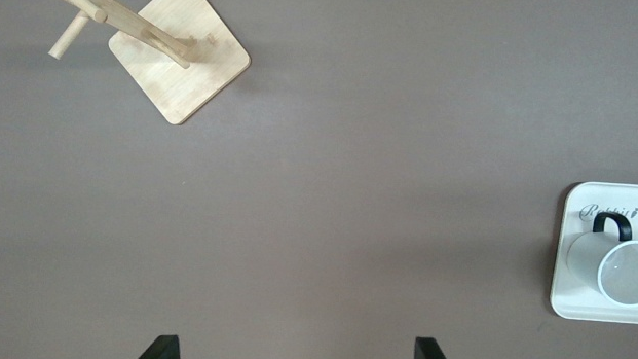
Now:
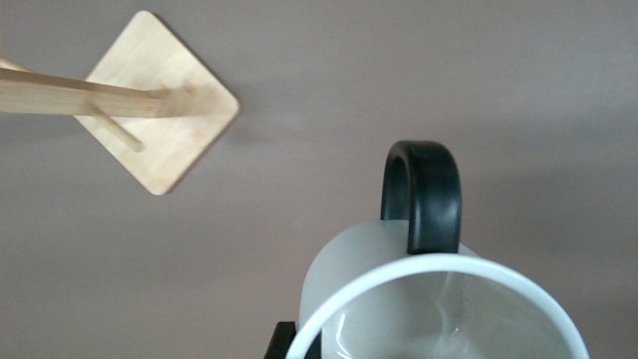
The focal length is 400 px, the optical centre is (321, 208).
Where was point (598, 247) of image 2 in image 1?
[506, 199]
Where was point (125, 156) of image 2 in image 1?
[151, 89]
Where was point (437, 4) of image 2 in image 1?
[406, 4]
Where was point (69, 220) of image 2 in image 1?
[92, 138]
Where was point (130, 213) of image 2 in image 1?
[147, 137]
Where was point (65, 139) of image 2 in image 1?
[99, 70]
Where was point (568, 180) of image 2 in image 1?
[488, 146]
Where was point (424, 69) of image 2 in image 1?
[393, 51]
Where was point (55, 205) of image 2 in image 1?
[82, 124]
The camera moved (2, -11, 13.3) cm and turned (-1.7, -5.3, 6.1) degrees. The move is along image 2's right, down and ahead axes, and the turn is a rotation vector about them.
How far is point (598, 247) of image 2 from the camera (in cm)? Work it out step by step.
Same point in image 1: (506, 199)
Lens distortion: small
With the camera's turn undone = (506, 199) rotated by (1.7, 5.3, -6.1) degrees = (551, 164)
Disparity in y = 164 - 247 = -83 px
Pixels from centre = 164 - 208 = -44 px
Depth = (focal length * move down - pixels from centre * move ahead) / disparity = (400 * (-11) - (-44) * 13.3) / (-83) = (-4400 - (-585.2)) / (-83) = -3814.8 / (-83) = 46.0 cm
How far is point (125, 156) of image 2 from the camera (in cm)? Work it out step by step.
Same point in image 1: (151, 89)
Lens distortion: small
With the camera's turn undone = (151, 89) rotated by (1.7, 5.3, -6.1) degrees = (180, 97)
Disparity in y = 97 - 156 = -59 px
Pixels from centre = 97 - 208 = -111 px
Depth = (focal length * move down - pixels from centre * move ahead) / disparity = (400 * (-11) - (-111) * 13.3) / (-59) = (-4400 - (-1476.3)) / (-59) = -2923.7 / (-59) = 49.6 cm
